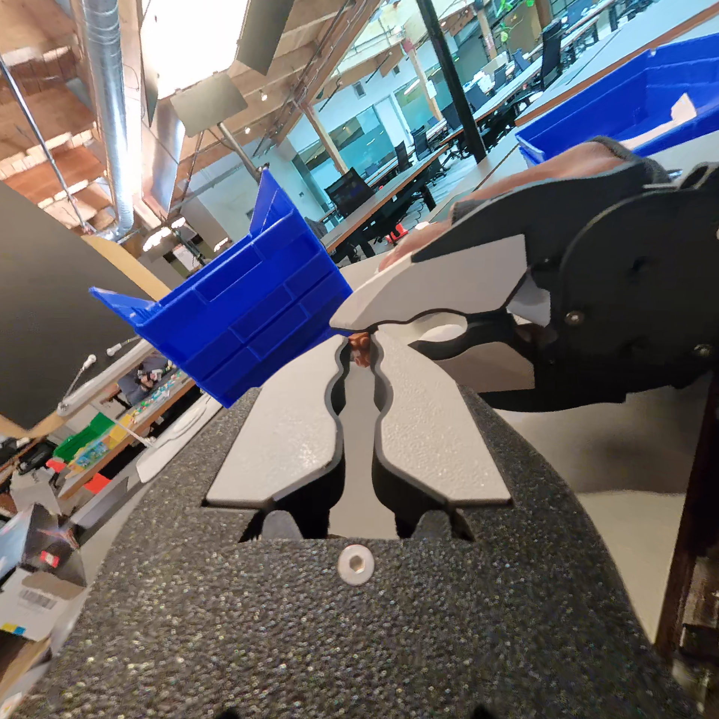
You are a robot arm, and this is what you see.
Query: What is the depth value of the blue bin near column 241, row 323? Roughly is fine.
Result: Approximately 33 cm
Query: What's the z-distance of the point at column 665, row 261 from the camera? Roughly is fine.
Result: Approximately 9 cm
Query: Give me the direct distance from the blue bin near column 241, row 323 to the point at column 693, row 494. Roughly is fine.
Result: Approximately 35 cm
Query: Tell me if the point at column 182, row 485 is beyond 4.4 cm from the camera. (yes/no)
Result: Yes
